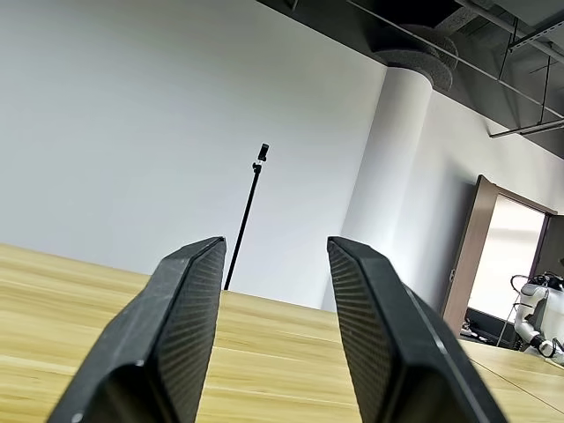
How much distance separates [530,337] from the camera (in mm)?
1213

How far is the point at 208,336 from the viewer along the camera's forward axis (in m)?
0.080

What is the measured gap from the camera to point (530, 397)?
0.691 meters

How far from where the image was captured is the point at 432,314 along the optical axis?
62mm

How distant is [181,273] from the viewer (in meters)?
0.068

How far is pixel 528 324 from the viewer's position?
1.252 meters

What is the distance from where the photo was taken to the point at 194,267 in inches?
2.78

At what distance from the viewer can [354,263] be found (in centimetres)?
7.2

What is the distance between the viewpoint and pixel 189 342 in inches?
2.60

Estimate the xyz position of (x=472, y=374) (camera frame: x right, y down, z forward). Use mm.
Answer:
(38, 29, 52)
